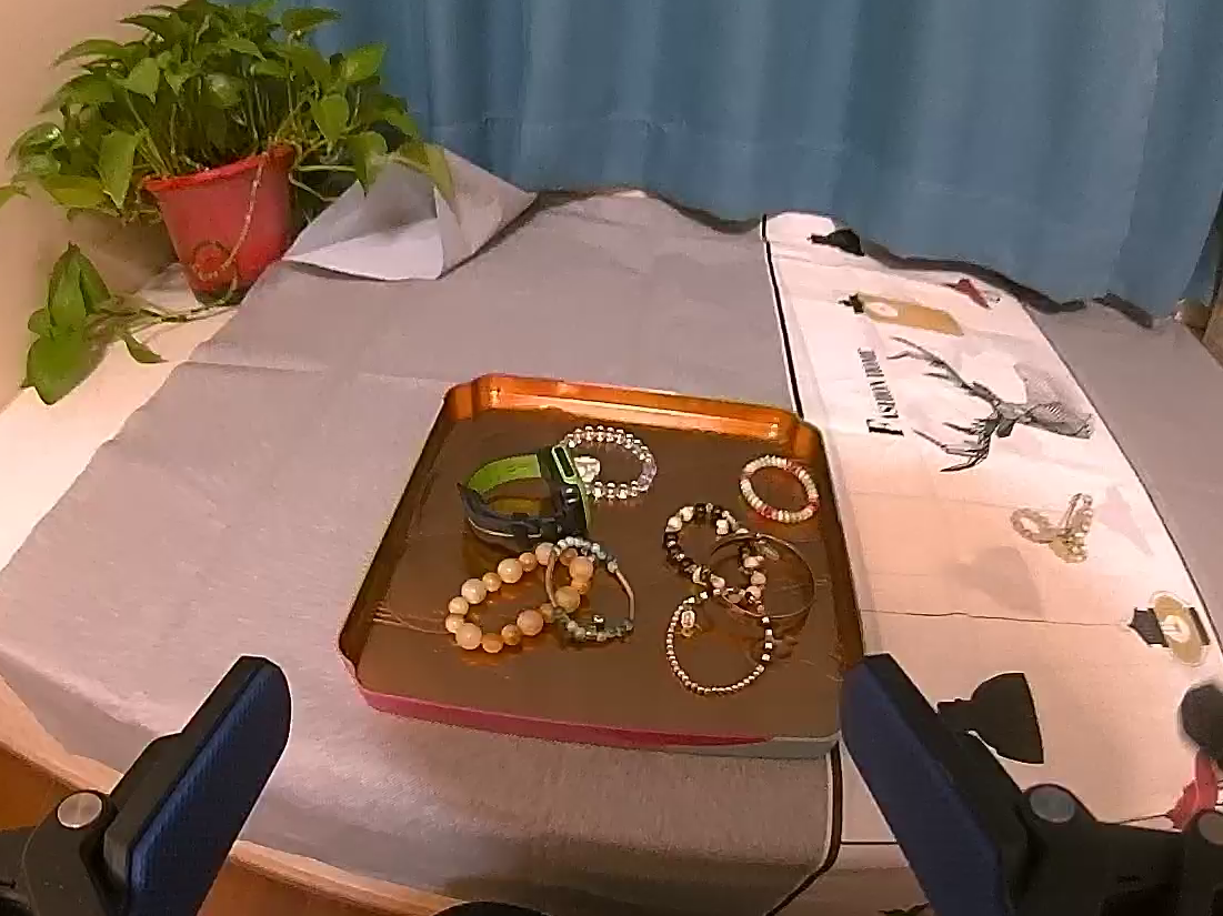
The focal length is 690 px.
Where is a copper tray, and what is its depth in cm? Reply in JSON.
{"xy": [547, 691], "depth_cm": 31.0}
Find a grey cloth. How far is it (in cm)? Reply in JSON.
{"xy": [226, 531], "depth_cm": 38.1}
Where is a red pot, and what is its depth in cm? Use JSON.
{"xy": [226, 220], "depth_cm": 54.7}
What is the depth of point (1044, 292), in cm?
63.3
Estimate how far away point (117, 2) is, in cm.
48.0
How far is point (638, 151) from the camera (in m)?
0.741
